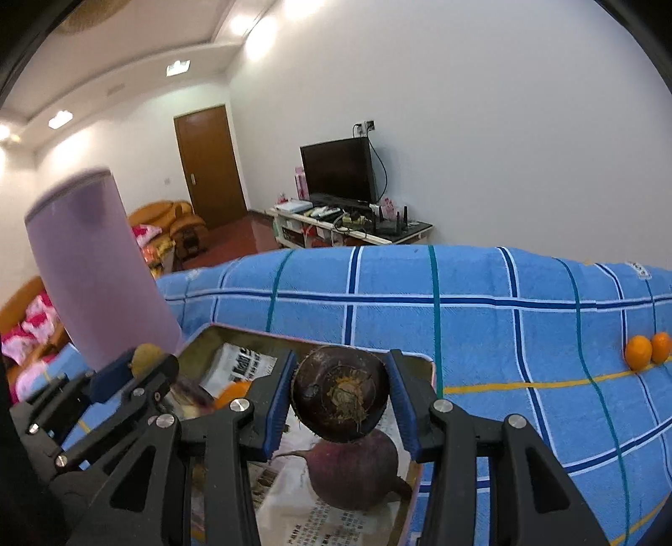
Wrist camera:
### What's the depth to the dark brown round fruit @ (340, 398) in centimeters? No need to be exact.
About 10 centimeters from the camera.

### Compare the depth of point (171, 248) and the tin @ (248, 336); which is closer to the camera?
Should be the tin @ (248, 336).

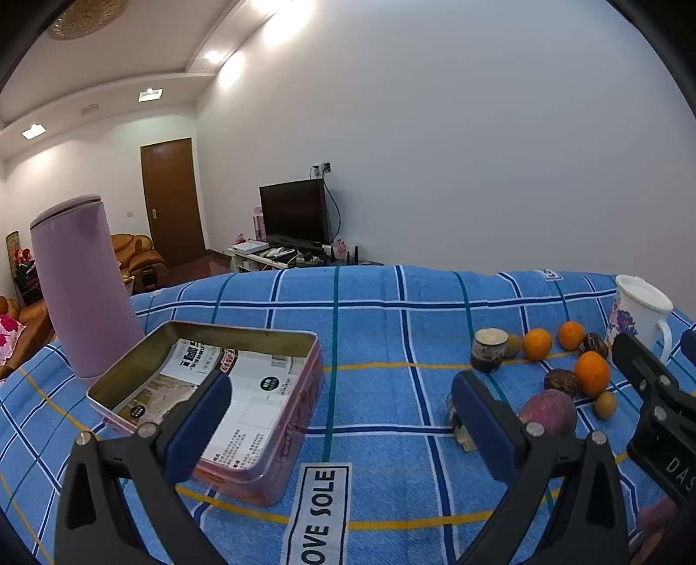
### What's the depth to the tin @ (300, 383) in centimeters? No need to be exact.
About 19 centimeters from the camera.

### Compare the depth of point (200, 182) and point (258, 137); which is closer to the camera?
Should be point (258, 137).

